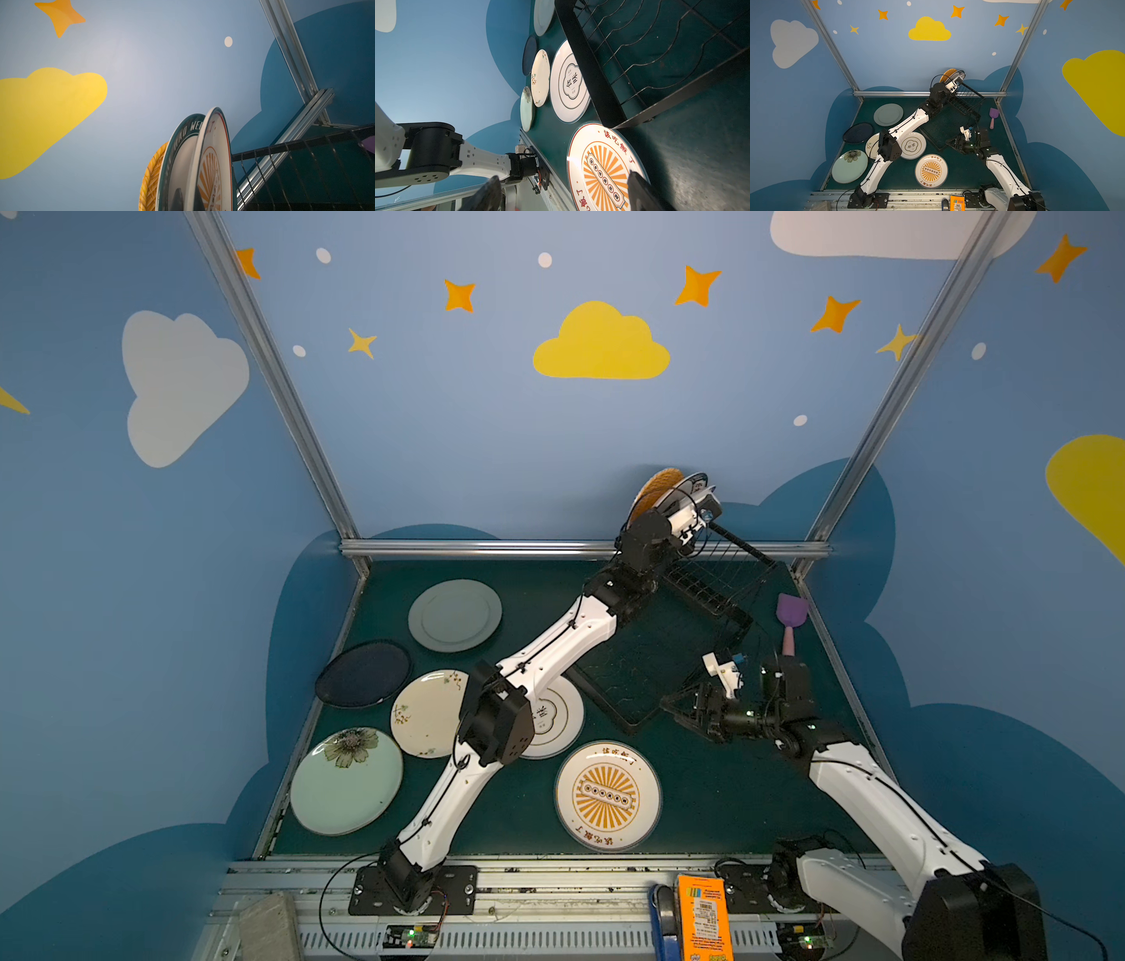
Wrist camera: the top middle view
the flat sunburst plate at (605, 173) offset left or right of the fingertips:
8 centimeters to the right
the flat sunburst plate at (605, 173) forward separation from the fingertips along the approach axis:
12 centimeters
